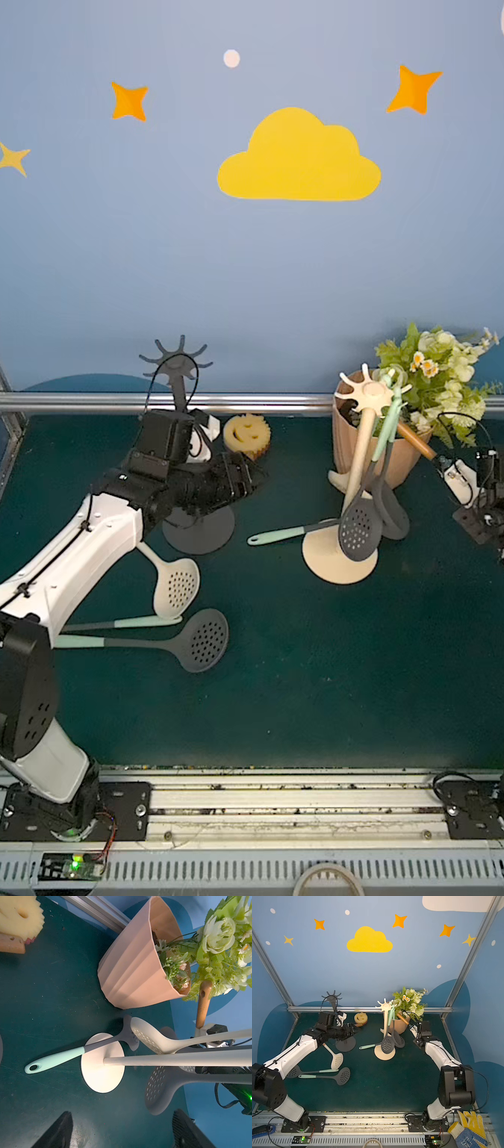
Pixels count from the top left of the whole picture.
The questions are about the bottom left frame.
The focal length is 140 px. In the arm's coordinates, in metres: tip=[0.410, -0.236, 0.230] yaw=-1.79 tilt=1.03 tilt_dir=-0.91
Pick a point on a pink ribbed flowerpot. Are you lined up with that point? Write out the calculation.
Pink ribbed flowerpot: pixel (131, 968)
Spot straight below the gripper: (30, 1088)
Gap right in the picture: about 0.111 m
Gap up in the picture: about 0.212 m
Picture right, in the arm's axes = (cos(yaw), sin(yaw)) = (cos(-1.79), sin(-1.79)) = (-0.217, -0.976)
Picture up, in the arm's axes = (-sin(yaw), cos(yaw)) = (0.976, -0.217)
Move = gap right * picture right + gap up * picture up = 0.111 * (-0.217, -0.976) + 0.212 * (0.976, -0.217) = (0.183, -0.154) m
New position = tip + move = (0.410, -0.236) + (0.183, -0.154) = (0.593, -0.390) m
Length of the move = sqrt(0.183^2 + (-0.154)^2) = 0.239 m
Lined up (within 0.02 m)? 0.239 >= 0.02, so no
